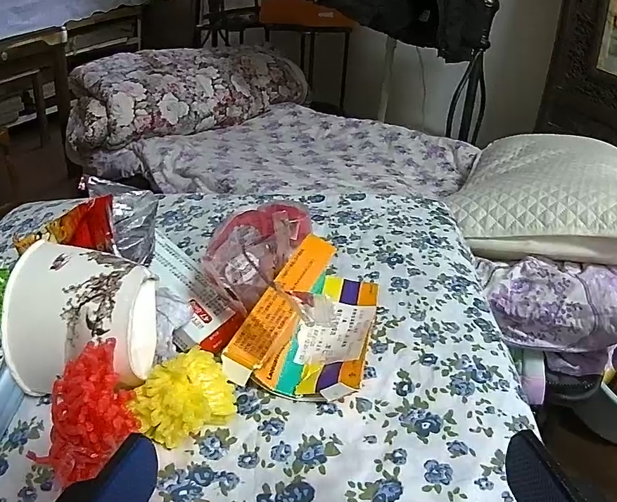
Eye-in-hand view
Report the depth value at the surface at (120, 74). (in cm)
about 122.2 centimeters

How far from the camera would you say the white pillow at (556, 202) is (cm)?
about 51.3 centimeters

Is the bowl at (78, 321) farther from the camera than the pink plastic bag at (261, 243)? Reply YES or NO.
NO

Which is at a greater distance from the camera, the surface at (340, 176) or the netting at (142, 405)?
the surface at (340, 176)

